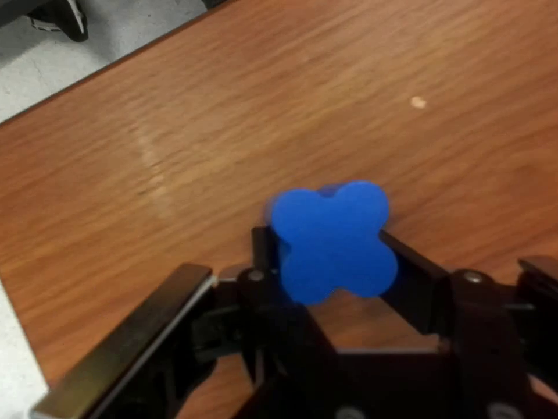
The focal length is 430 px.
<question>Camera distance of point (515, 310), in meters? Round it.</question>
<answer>Approximately 0.12 meters.</answer>
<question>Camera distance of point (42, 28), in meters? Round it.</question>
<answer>Approximately 0.88 meters.</answer>
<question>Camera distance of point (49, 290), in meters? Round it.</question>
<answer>Approximately 0.18 meters.</answer>
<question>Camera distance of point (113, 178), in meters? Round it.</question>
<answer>Approximately 0.18 meters.</answer>
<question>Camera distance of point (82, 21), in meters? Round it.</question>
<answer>Approximately 0.80 meters.</answer>
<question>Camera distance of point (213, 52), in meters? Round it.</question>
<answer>Approximately 0.18 meters.</answer>
